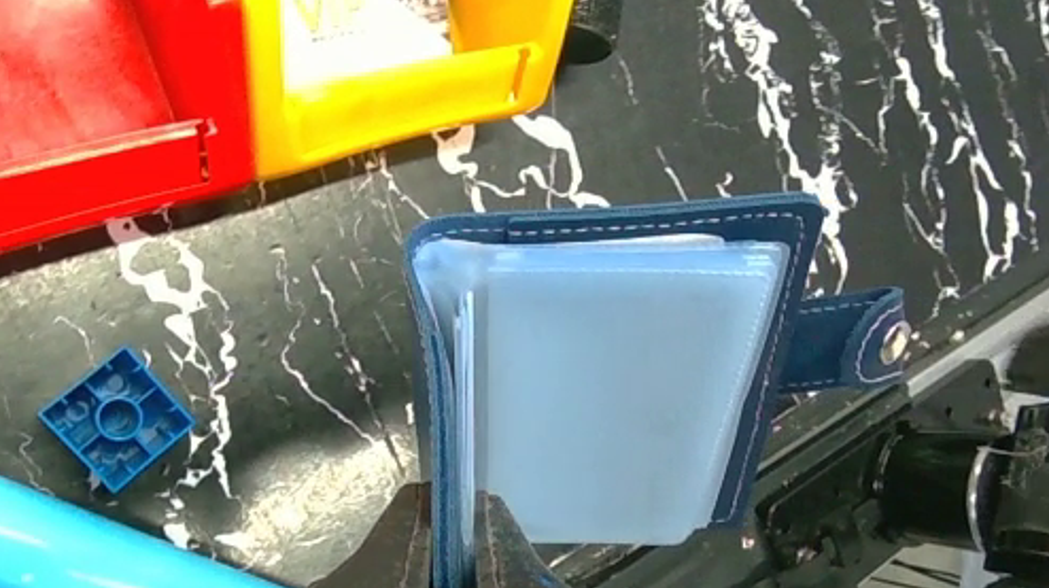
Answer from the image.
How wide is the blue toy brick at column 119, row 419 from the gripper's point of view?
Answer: 3.2 cm.
